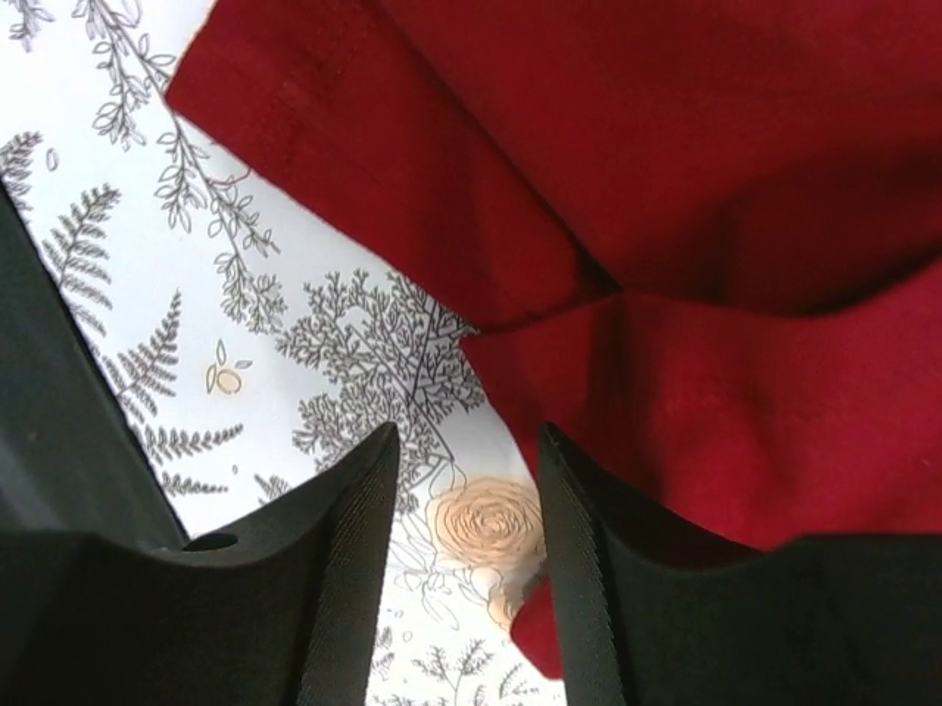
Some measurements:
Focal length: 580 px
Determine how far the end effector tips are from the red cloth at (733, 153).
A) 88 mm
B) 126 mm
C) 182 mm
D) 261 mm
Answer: A)
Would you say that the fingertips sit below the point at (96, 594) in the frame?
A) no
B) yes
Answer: A)
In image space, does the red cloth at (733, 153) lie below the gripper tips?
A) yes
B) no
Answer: B)
